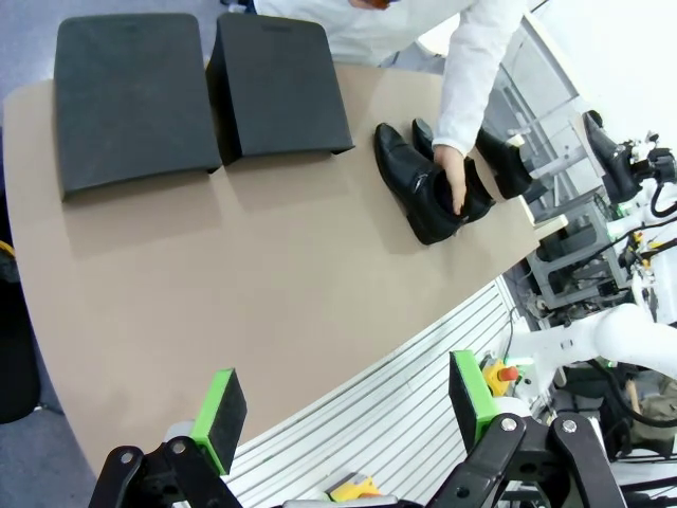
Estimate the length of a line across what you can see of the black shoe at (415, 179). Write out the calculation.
Real size ~ 10.3 cm
Endpoints: (393, 193), (438, 166)
Size in pixels = sqrt((438 - 393)**2 + (193 - 166)**2) = 52 px
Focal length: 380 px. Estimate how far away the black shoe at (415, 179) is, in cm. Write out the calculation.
Distance from the camera = focal length * real size / size in pixels = 380 * 10.3 / 52 = 75.3 cm
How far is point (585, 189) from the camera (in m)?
3.23
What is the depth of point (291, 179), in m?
0.62
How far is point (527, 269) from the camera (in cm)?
264.9
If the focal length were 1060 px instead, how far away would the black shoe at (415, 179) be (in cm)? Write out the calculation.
Distance from the camera = focal length * real size / size in pixels = 1060 * 10.3 / 52 = 210.0 cm
